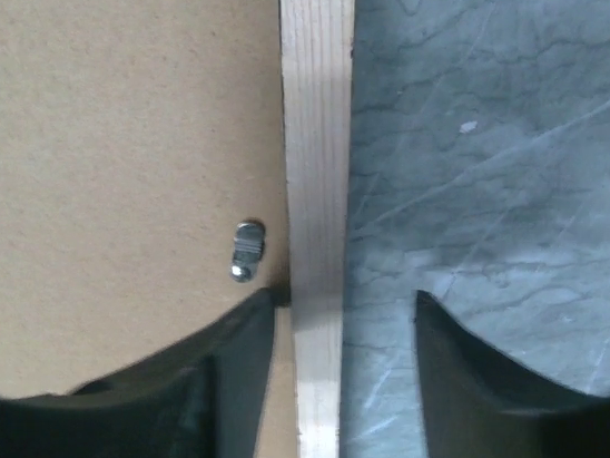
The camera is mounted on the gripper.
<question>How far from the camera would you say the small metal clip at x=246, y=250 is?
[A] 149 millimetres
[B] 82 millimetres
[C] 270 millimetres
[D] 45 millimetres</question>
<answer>A</answer>
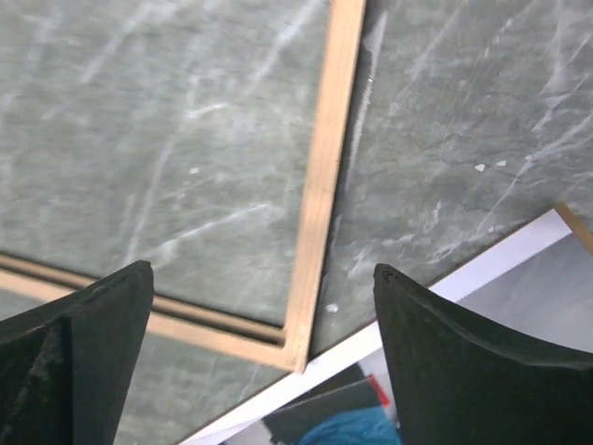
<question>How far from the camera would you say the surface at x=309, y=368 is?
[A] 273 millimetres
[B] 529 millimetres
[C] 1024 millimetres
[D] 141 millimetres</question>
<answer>A</answer>
